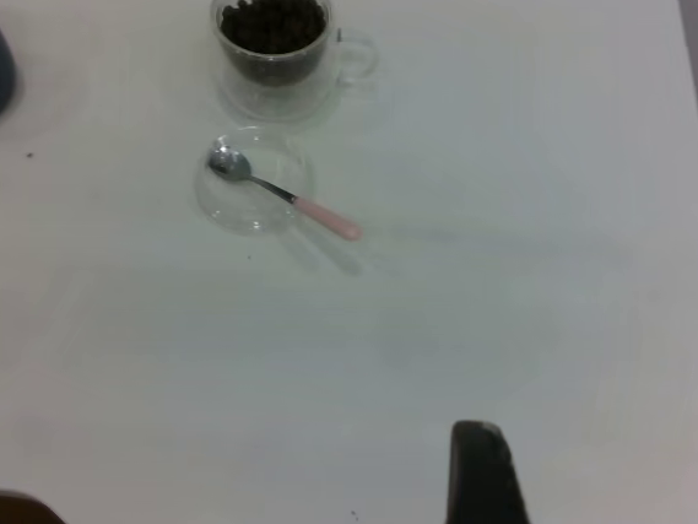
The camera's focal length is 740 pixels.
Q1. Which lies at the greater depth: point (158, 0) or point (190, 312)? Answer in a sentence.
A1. Point (158, 0) is more distant.

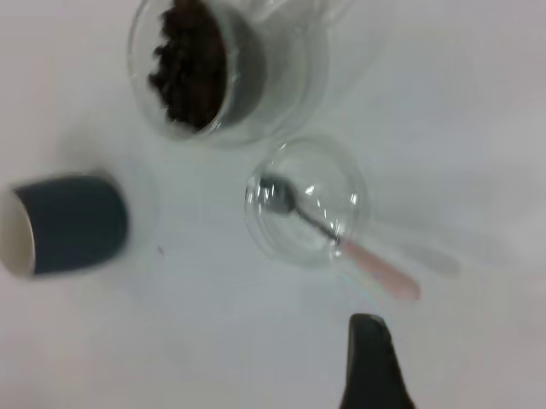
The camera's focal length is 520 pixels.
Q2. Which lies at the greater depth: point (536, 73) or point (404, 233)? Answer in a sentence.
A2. Point (404, 233) is more distant.

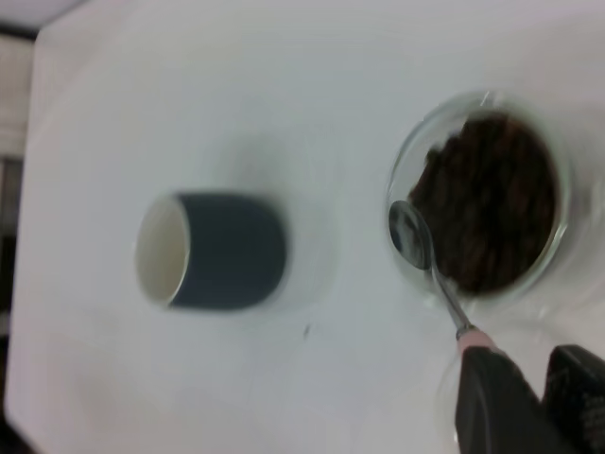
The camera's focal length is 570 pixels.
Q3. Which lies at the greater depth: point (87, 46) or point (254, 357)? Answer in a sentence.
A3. Point (87, 46) is more distant.

